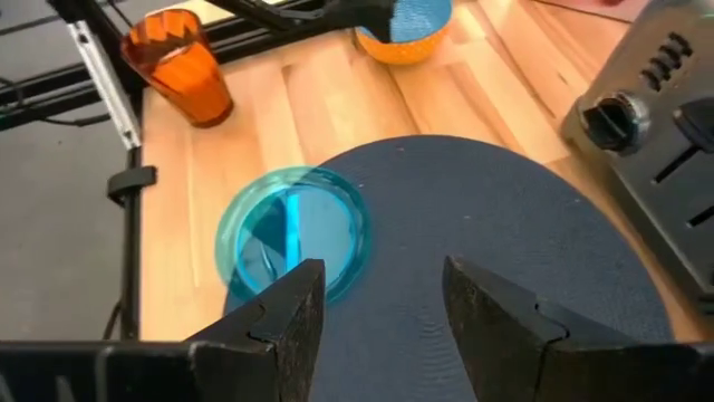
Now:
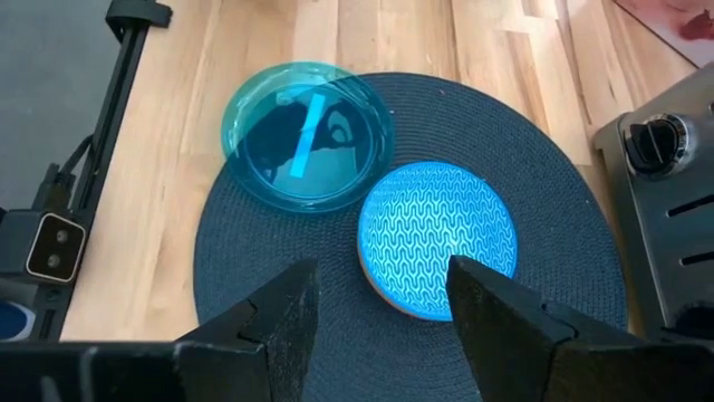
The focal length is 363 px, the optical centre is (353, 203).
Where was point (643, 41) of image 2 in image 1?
[574, 23]
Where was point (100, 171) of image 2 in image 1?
[134, 330]
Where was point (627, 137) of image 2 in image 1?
[585, 125]
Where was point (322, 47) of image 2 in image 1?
[287, 147]
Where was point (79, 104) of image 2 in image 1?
[119, 254]
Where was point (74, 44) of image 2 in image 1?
[102, 204]
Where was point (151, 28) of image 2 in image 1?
[143, 189]
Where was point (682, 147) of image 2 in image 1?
[635, 117]
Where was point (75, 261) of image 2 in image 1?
out of view
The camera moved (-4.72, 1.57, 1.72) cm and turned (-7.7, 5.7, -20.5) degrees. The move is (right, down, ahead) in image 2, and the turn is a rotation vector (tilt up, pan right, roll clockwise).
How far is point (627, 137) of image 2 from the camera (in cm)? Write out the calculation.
Same point in image 1: (585, 125)
Lens distortion: small
Without the rotation = (585, 125) rotated by (7.7, -5.7, 20.5) degrees = (562, 158)
Disparity in x = 562 - 627 = -65 px
Pixels from centre = 562 - 353 = 209 px
Depth = (focal length * move right - pixels from centre * move ahead) / disparity = (363 * (-4.72) - 209 * 1.72) / (-65) = (-1713.36 - 359.48) / (-65) = -2072.84 / (-65) = 31.9 cm
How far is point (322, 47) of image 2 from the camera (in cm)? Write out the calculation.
Same point in image 1: (287, 147)
Lens distortion: small
Without the rotation = (287, 147) rotated by (7.7, -5.7, 20.5) degrees = (281, 67)
Disparity in x = 281 - 322 = -41 px
Pixels from centre = 281 - 353 = -72 px
Depth = (focal length * move right - pixels from centre * move ahead) / disparity = (363 * (-4.72) - (-72) * 1.72) / (-41) = (-1713.36 - (-123.84)) / (-41) = -1589.52 / (-41) = 38.8 cm
